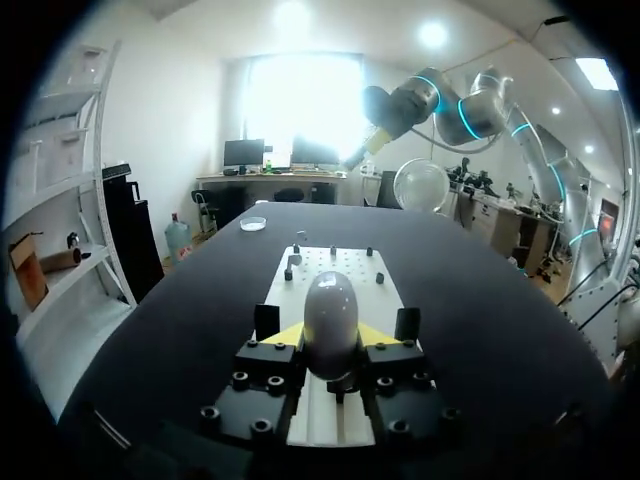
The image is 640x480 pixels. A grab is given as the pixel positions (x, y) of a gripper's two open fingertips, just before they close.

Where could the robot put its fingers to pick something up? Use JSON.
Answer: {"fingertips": [[283, 265], [306, 269]]}

